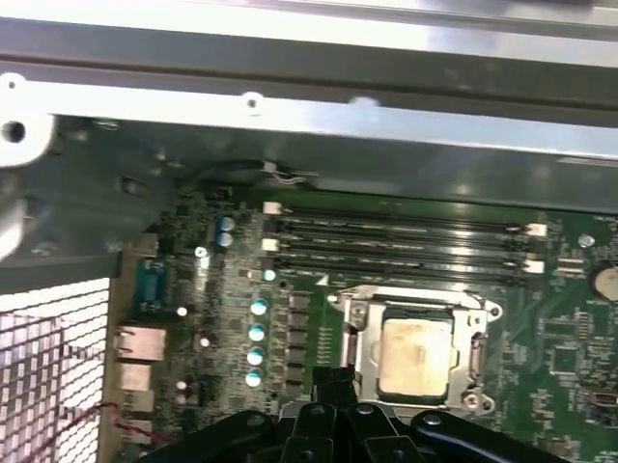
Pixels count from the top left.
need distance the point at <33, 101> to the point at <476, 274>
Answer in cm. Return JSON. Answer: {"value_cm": 22.0}
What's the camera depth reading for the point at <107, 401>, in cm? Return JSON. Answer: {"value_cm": 19.3}
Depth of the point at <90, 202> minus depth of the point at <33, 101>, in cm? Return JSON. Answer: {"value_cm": 4.4}
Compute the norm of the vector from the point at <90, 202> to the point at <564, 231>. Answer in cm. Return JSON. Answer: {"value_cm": 24.7}
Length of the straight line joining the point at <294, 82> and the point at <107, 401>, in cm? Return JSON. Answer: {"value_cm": 19.1}
